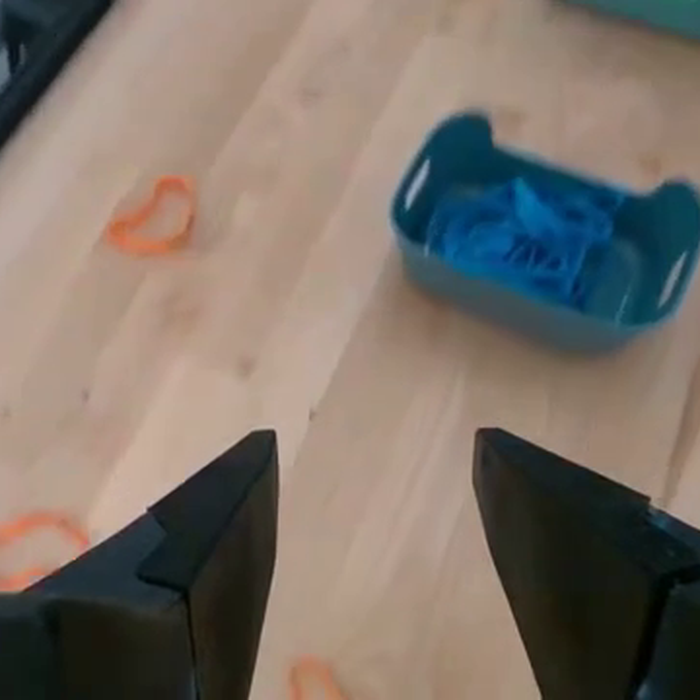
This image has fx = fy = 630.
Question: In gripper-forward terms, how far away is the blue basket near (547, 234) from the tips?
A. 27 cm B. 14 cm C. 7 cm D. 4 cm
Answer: A

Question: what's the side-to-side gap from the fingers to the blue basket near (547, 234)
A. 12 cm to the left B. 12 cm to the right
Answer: B

